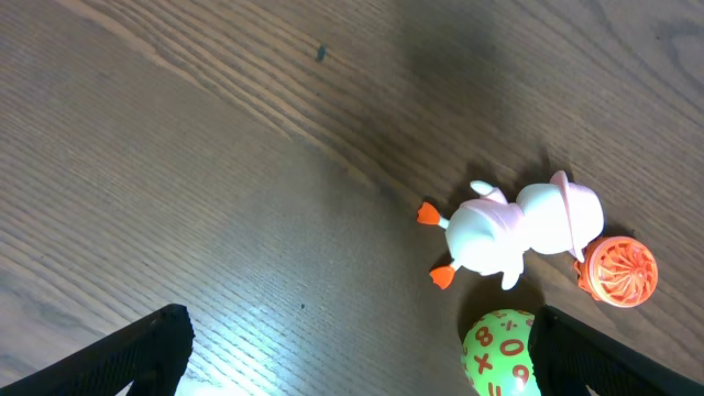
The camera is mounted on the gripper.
After trading the spots of the orange spoked round toy and the ball, which way would the orange spoked round toy have moved in the picture, left or right? -> left
If a laser pointer held at the ball put its dot on the orange spoked round toy, in which direction across the image was it shining, right or left? -> right
